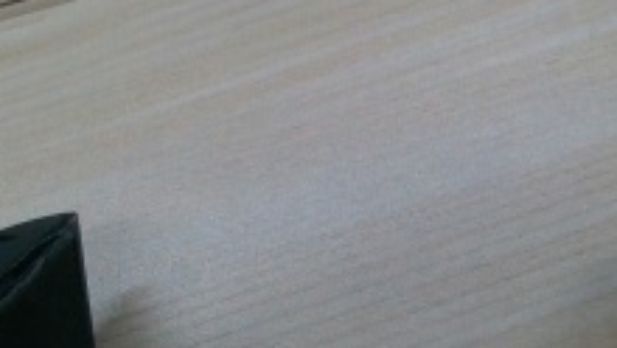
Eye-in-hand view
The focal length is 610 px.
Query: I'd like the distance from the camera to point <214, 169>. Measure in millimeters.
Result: 113
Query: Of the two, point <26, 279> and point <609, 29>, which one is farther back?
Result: point <609, 29>
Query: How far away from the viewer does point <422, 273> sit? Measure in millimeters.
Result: 102
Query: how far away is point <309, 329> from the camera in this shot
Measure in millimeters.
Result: 98
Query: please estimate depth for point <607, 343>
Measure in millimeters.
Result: 95
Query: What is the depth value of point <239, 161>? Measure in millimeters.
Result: 114
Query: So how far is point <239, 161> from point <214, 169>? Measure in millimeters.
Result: 5
